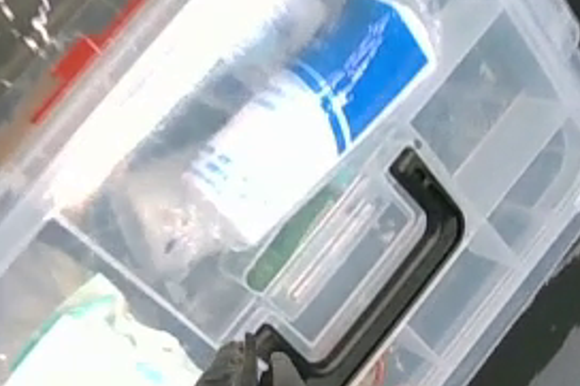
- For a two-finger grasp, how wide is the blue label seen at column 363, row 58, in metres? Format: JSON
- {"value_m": 0.035}
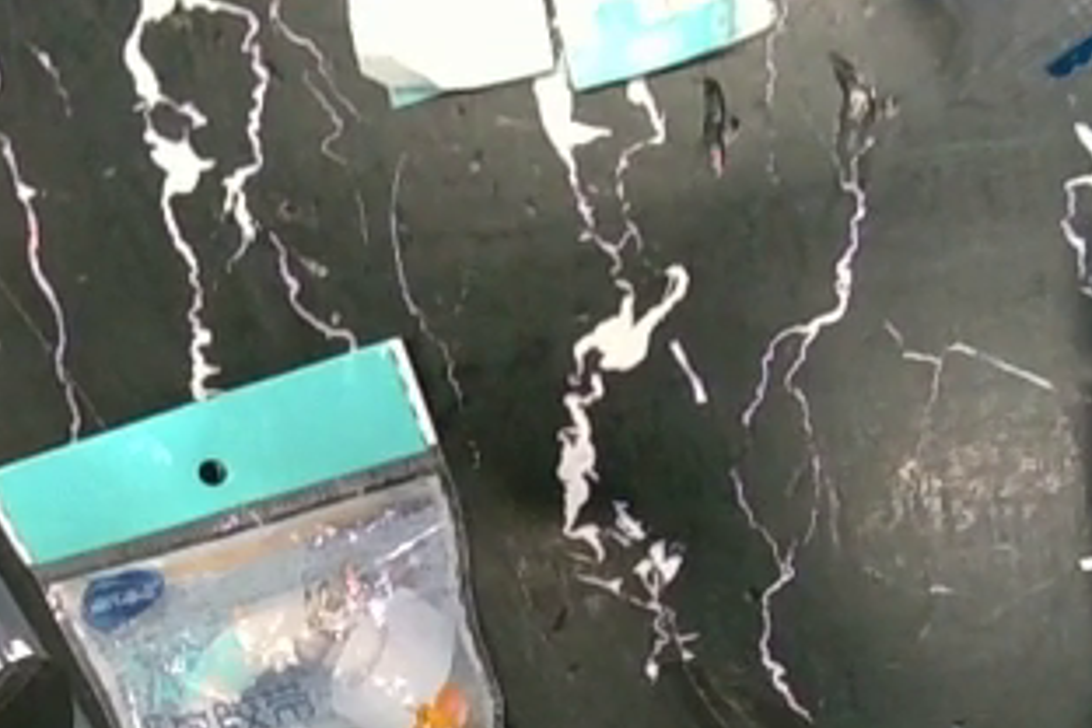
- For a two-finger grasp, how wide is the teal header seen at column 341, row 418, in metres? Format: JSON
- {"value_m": 0.020}
